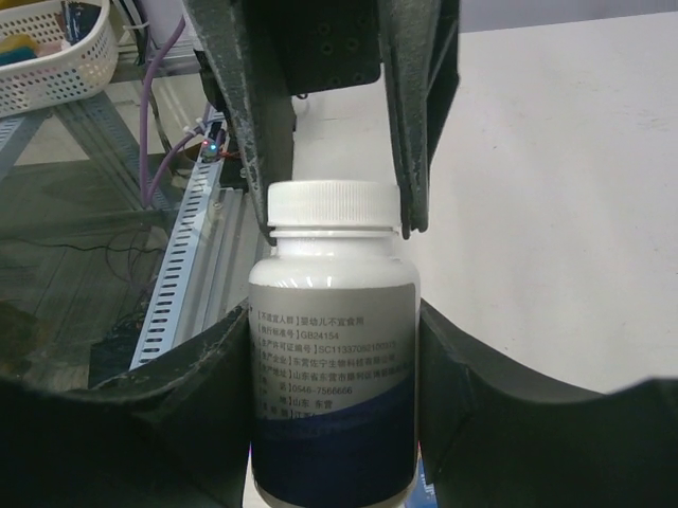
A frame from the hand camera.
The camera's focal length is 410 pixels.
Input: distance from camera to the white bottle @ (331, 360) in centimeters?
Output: It's 9.8 cm away.
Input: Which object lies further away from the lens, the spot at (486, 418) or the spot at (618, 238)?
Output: Farther: the spot at (618, 238)
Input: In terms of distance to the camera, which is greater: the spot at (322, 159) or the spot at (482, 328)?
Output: The spot at (322, 159) is further away.
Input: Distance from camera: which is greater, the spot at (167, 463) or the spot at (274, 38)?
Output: I'd go with the spot at (274, 38).
